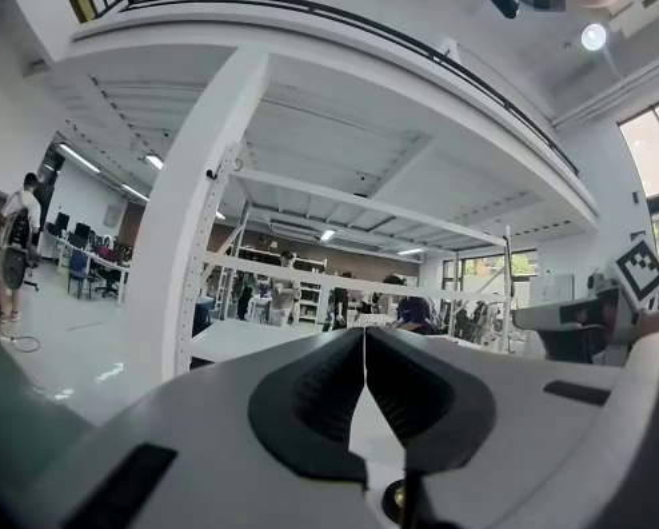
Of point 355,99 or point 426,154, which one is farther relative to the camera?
point 426,154

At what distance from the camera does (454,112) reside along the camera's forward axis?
101.6 centimetres

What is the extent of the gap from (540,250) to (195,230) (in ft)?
17.753

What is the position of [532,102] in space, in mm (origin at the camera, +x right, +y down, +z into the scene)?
(3888, -3038, 1888)

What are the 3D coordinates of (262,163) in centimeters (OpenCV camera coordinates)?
(-103.1, -143.9, 270.3)

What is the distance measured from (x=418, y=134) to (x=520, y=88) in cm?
322.1

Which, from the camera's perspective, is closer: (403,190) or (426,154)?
(426,154)

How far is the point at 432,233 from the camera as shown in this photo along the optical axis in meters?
1.327

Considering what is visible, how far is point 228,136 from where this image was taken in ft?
2.802

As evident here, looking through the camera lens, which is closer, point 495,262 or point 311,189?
point 311,189

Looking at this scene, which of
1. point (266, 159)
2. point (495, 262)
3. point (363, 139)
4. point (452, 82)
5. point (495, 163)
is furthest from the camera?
point (495, 262)

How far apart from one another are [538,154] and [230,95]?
2.739m

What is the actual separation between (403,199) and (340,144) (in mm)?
1548

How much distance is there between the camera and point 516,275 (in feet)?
11.811

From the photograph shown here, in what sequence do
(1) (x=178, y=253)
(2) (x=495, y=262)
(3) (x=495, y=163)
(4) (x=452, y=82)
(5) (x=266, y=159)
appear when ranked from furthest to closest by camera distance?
(2) (x=495, y=262) > (5) (x=266, y=159) > (3) (x=495, y=163) > (4) (x=452, y=82) > (1) (x=178, y=253)

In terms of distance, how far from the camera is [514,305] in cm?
368.8

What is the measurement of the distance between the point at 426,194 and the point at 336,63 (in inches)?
92.87

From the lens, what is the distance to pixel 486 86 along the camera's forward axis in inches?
54.94

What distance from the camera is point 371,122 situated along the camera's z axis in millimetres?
1564

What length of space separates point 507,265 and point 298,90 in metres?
2.241

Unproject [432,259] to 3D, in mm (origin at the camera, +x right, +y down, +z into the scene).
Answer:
(2948, -70, 5318)

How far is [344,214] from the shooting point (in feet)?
4.196

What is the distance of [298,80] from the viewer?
1.000 meters
